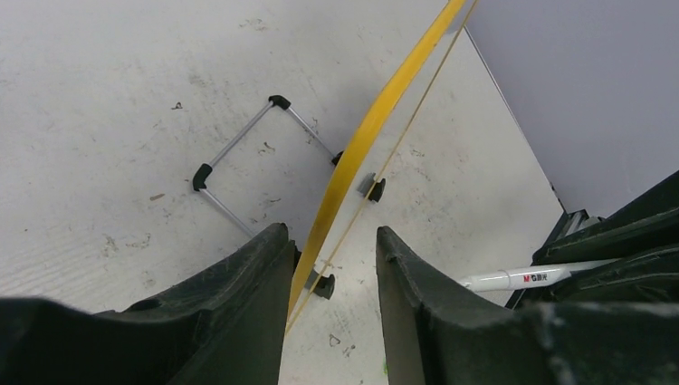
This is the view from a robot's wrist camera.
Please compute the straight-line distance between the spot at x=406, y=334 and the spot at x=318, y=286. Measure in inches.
Best guess: 13 inches.
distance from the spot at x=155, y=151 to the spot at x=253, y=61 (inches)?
Just about 6 inches.
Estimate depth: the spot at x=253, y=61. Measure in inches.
I'd say 17 inches.
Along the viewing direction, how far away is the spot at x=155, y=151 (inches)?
Depth: 14 inches.
